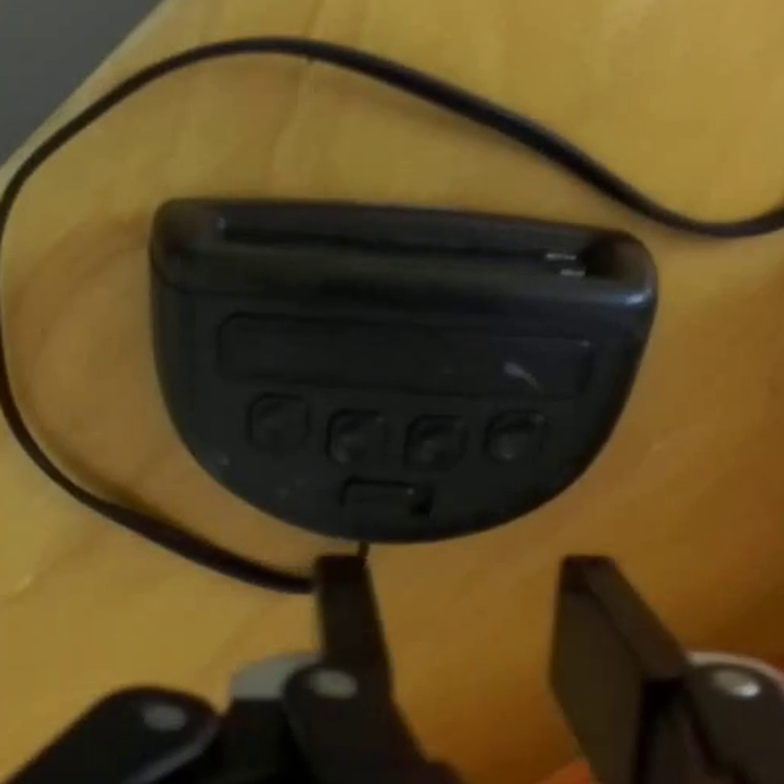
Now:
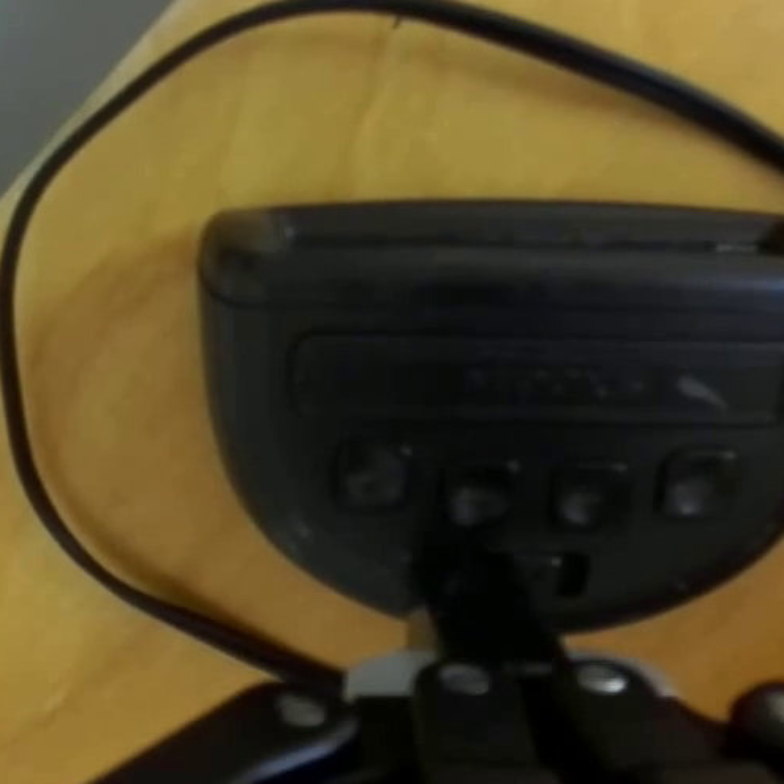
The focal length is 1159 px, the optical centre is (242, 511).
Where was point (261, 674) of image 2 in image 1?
[192, 566]
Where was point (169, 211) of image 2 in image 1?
[125, 197]
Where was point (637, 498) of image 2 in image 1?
[470, 446]
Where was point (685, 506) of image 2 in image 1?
[506, 453]
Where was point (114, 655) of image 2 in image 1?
[75, 547]
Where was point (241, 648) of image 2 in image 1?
[176, 544]
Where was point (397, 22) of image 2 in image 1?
[310, 61]
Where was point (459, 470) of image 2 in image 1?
[341, 421]
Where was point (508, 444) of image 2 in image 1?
[378, 407]
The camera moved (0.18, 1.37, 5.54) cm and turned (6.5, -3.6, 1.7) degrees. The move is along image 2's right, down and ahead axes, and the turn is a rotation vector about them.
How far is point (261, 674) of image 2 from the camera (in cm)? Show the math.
In image 1: (192, 566)
Lens distortion: small
Without the rotation = (192, 566) rotated by (-6.5, 3.6, -1.7) degrees = (268, 699)
Disparity in y = 699 - 674 = 25 px
Pixels from centre = 699 - 511 = 188 px
Depth = (focal length * move down - pixels from centre * move ahead) / disparity = (1159 * 1.37 - 188 * 5.54) / 25 = (1587.83 - 1041.52) / 25 = 546.31 / 25 = 21.9 cm
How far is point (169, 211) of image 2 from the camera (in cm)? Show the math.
In image 1: (125, 197)
Lens distortion: small
Without the rotation = (125, 197) rotated by (-6.5, 3.6, -1.7) degrees = (193, 338)
Disparity in y = 338 - 211 = 127 px
Pixels from centre = 338 - 511 = -173 px
Depth = (focal length * move down - pixels from centre * move ahead) / disparity = (1159 * 1.37 - (-173) * 5.54) / 127 = (1587.83 - (-958.42)) / 127 = 2546.25 / 127 = 20.0 cm
